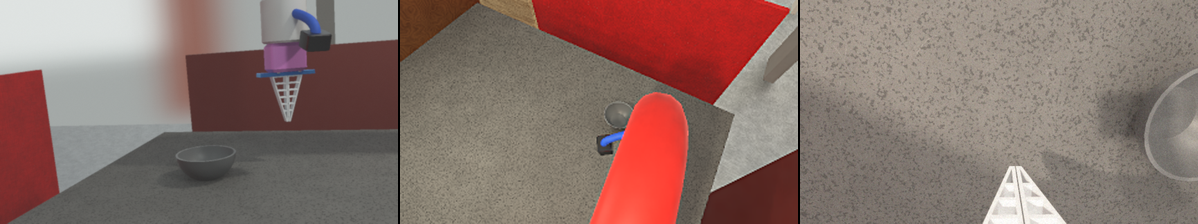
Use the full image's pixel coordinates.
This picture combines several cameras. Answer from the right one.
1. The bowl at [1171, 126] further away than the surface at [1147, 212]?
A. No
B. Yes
A
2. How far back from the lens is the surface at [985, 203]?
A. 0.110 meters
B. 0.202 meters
B
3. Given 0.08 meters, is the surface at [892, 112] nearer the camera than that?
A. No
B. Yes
A
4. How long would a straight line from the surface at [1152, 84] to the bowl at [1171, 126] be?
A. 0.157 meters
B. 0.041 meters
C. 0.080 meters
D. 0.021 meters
B
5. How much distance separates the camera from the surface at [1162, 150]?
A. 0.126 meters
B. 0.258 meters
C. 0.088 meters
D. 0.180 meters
D
